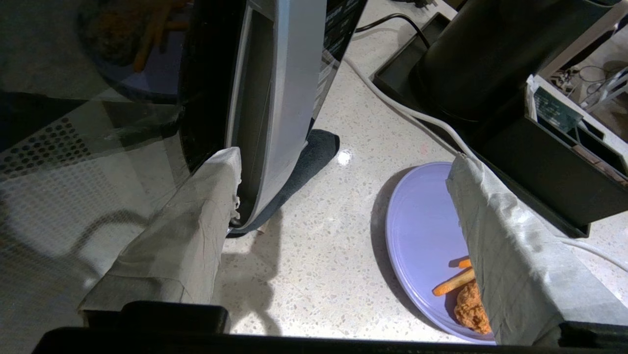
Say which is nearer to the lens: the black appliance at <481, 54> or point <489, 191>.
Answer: point <489, 191>
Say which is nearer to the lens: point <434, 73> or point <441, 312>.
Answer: point <441, 312>
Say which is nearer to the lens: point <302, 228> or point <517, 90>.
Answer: point <302, 228>
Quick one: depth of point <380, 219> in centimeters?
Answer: approx. 33.6 cm
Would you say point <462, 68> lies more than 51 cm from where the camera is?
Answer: nope
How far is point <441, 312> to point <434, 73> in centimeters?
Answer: approx. 28.6 cm
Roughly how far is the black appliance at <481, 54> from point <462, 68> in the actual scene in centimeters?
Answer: approx. 2.6 cm
